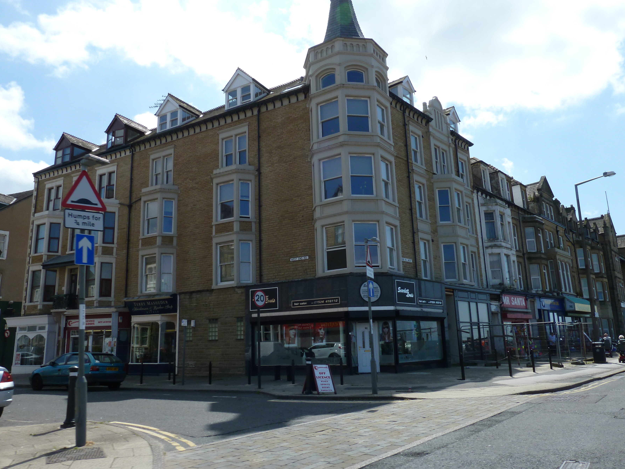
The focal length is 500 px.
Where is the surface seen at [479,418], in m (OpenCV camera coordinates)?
(2.99, 3.30, 8.97)

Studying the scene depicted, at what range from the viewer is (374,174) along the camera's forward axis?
22446mm

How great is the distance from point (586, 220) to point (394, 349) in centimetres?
3351

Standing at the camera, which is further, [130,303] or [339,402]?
[130,303]

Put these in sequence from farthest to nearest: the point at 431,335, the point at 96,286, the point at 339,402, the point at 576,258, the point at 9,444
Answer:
1. the point at 576,258
2. the point at 96,286
3. the point at 431,335
4. the point at 339,402
5. the point at 9,444

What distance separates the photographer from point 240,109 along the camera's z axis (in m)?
26.2

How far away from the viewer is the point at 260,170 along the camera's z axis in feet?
82.9

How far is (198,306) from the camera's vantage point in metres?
25.3

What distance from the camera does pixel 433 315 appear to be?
23.9 meters

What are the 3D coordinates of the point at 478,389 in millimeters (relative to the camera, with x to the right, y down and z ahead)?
(4779, 4442, 14419)

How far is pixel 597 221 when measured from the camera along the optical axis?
58.7m

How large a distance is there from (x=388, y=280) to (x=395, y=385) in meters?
6.02

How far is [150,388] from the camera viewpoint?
62.1ft

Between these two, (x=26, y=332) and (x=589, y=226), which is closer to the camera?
(x=26, y=332)

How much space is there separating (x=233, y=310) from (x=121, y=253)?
370 inches

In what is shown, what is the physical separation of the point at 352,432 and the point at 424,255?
1850cm

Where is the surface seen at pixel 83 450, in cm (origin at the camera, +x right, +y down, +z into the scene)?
(-338, 319, 733)

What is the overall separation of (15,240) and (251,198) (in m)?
26.5

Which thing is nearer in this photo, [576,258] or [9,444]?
[9,444]

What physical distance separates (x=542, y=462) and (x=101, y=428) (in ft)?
25.2

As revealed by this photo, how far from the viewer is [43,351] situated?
98.7ft

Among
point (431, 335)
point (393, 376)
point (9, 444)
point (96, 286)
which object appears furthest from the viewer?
point (96, 286)

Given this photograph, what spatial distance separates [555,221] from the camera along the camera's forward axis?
44.2 metres
